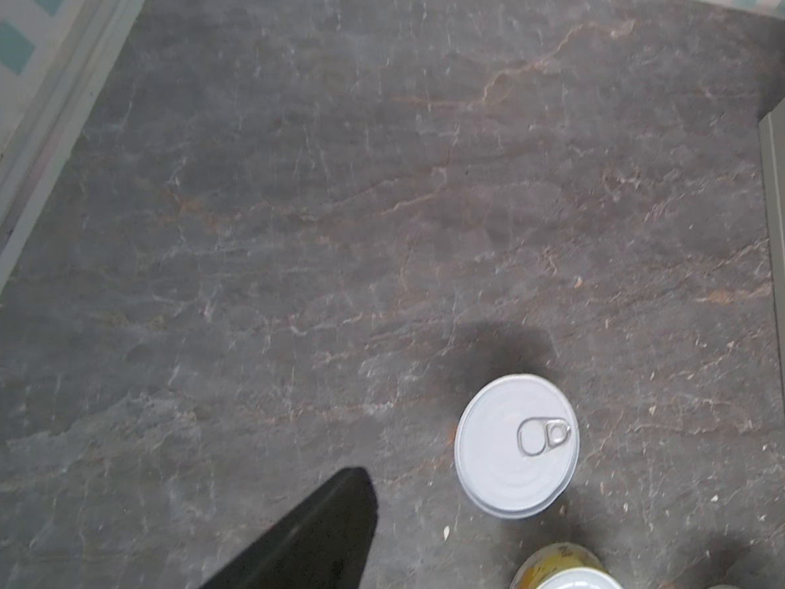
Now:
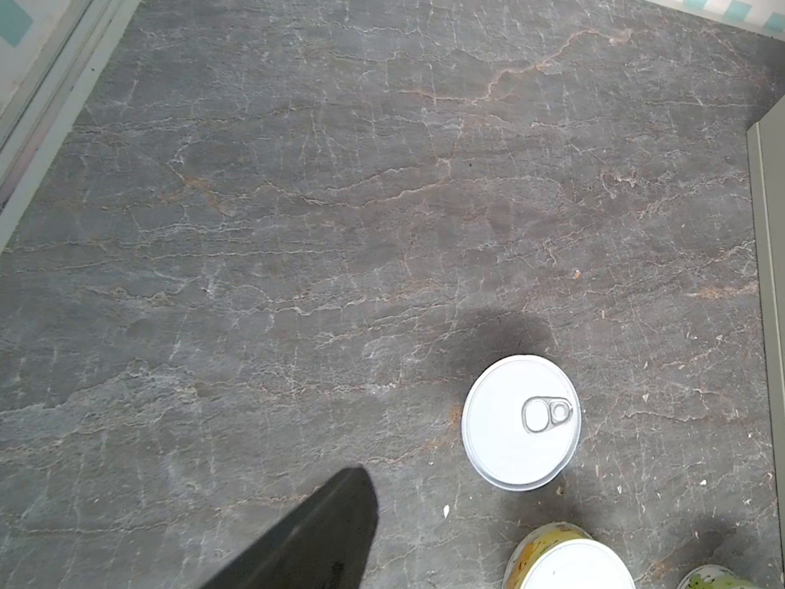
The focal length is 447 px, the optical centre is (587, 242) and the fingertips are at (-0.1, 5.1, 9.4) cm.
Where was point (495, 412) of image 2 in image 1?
[490, 435]
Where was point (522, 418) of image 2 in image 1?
[518, 441]
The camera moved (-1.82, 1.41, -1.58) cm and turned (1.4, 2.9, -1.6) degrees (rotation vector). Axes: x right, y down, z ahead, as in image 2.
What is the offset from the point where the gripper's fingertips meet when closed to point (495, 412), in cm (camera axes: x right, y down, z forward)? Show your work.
Match in image 1: (490, 435)
Lens distortion: small
Without the rotation = (490, 435) rotated by (-1.4, -2.9, 1.6) degrees = (459, 447)
Shift in x = 459 − 495 = -36 px
Pixels from centre = 459 − 587 = -128 px
Depth = (focal length × move right − pixels from centre × move ahead) / shift = (447 × (-1.82) − (-128) × (-1.58)) / (-36) = (-813.54 − 202.24) / (-36) = -1015.78 / (-36) = 28.2 cm
Right of the camera ≈ -5.8 cm
Down from the camera ≈ 10.1 cm
Offset = (right, down, depth) − fingertips = (-5.8, 10.1, 28.2) − (-0.1, 5.1, 9.4) = (-5.7, 5.0, 18.8) cm
Would the fingertips close on that exact spot? no
